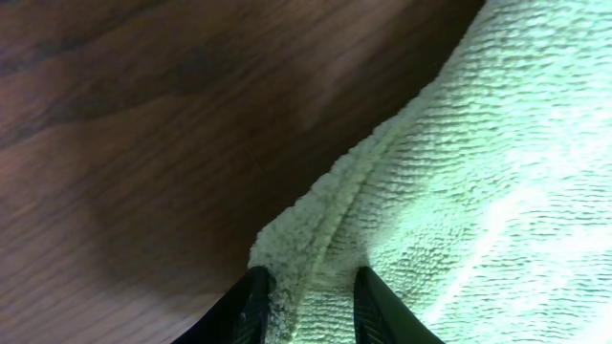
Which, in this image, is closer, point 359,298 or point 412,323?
point 412,323

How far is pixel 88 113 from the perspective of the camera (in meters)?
0.08

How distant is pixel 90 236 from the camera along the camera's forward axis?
88 mm

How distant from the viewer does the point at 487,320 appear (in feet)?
0.33

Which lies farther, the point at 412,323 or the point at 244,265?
the point at 244,265

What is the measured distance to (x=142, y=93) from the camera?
8.1 cm

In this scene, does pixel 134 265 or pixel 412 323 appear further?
pixel 134 265

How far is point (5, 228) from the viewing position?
0.09m

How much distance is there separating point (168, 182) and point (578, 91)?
0.11m

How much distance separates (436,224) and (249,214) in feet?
0.17

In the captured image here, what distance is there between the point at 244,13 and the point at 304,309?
8.2 cm

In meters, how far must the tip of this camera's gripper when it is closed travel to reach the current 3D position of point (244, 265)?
0.02

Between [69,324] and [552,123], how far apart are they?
0.483ft

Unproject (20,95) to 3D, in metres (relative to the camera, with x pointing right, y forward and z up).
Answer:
(-0.073, 0.078, 0.020)

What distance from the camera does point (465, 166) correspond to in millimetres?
79

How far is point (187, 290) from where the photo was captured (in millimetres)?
95

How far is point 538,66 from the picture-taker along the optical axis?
0.233 feet

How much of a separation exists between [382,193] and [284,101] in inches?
1.42

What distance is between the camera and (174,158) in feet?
0.28

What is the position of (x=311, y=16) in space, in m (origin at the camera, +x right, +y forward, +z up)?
(0.001, 0.081, 0.041)

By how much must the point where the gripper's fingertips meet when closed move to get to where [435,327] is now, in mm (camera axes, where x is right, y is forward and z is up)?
(41, 3, -16)

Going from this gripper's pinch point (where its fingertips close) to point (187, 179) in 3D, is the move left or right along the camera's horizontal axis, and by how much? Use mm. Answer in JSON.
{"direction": "left", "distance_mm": 33}

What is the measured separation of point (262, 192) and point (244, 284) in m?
0.03

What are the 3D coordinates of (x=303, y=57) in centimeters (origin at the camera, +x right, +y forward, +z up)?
(-0.1, 8.3, 3.1)
